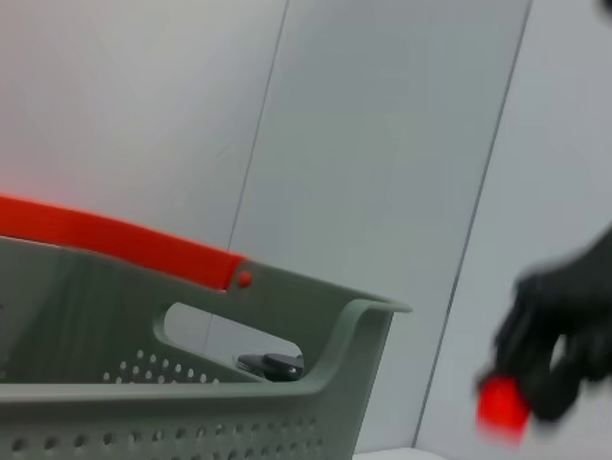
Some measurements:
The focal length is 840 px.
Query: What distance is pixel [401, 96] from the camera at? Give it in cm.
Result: ~79.8 cm
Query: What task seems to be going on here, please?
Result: A gripper seems to be holding a small red item near a basket, perhaps to place it inside.
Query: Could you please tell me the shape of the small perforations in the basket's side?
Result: Round
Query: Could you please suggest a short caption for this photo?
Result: Grey-green basket beside a blurry black gripper
